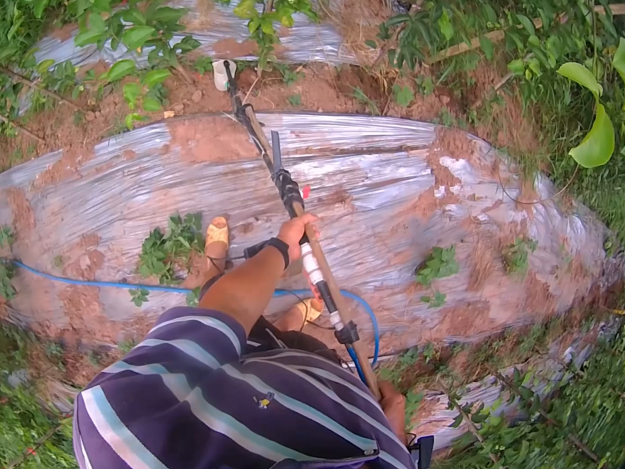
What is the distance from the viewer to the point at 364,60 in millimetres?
1216

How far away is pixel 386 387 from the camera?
483 mm

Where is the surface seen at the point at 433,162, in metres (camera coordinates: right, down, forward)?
(0.639, -0.362, 1.324)

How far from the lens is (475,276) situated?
1.34 m

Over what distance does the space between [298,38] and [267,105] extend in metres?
0.45

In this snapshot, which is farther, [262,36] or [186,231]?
[186,231]

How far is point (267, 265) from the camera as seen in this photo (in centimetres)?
50.2

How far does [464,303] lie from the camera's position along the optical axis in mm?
1345

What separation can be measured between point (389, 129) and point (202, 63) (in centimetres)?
94.6

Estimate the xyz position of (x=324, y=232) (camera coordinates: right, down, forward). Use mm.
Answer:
(53, -8, 1268)

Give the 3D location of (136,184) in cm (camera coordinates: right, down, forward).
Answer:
(-79.9, -22.5, 107.6)

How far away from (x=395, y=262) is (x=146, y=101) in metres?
1.24

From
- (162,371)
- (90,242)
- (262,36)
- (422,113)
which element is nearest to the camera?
(162,371)

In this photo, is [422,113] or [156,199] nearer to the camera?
[156,199]

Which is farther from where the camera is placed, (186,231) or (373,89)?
(373,89)

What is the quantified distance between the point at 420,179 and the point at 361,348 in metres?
1.06

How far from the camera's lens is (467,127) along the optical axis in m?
1.34

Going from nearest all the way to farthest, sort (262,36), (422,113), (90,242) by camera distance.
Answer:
(262,36) < (90,242) < (422,113)

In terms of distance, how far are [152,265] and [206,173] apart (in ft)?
1.53

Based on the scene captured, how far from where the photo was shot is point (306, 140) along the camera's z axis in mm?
1212

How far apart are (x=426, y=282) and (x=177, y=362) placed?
1248 mm

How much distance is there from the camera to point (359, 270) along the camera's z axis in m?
1.27

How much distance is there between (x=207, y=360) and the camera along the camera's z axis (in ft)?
0.78
